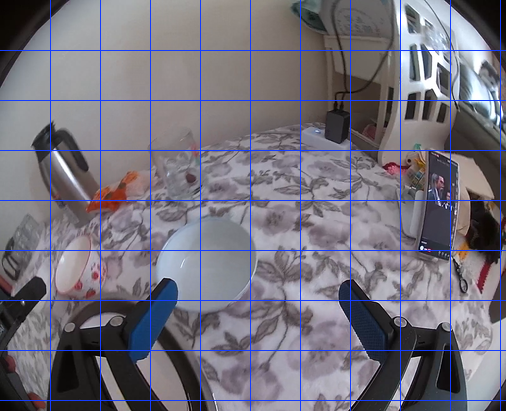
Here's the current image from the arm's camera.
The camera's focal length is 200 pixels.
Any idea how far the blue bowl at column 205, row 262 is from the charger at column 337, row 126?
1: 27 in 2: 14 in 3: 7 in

2

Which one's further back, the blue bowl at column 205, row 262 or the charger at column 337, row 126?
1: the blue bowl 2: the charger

2

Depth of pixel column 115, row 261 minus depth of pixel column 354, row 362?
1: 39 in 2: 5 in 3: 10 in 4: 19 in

2

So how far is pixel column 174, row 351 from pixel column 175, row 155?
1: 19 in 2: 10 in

2

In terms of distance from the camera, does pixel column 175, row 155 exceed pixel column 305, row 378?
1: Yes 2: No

1

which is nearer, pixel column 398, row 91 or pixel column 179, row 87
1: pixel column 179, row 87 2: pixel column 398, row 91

2

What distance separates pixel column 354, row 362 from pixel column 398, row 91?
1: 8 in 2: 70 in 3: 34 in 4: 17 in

4

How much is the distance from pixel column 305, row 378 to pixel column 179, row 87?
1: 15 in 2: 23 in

2

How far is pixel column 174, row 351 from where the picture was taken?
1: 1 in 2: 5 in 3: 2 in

2

